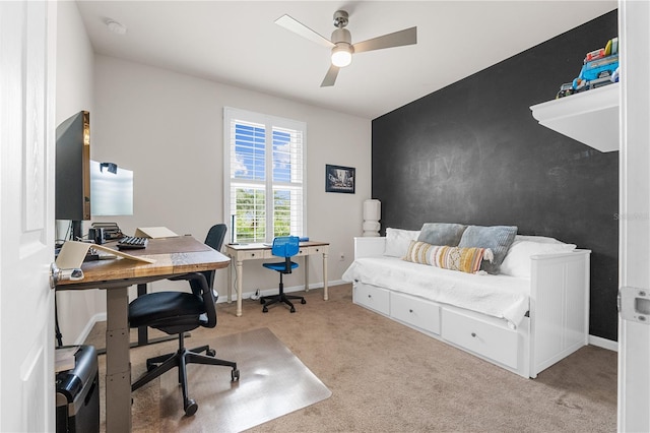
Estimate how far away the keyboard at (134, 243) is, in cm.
163.7
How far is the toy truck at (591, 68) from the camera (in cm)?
101.7
